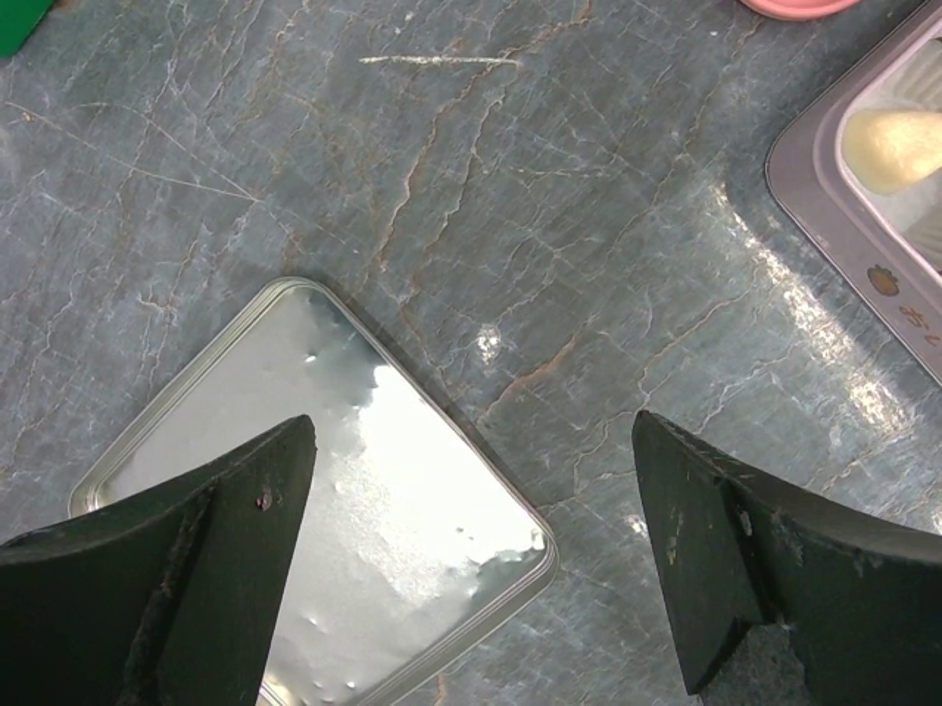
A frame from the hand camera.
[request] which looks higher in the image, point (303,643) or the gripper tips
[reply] In the image, the gripper tips appear higher than point (303,643).
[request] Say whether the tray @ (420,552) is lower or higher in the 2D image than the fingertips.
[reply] The tray @ (420,552) is lower in the 2D image.
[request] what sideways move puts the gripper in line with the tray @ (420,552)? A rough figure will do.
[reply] For the tray @ (420,552): 3cm left.
